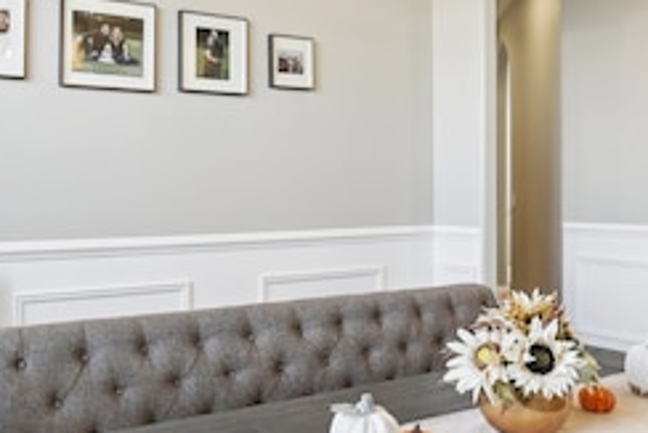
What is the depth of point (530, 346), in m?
1.675
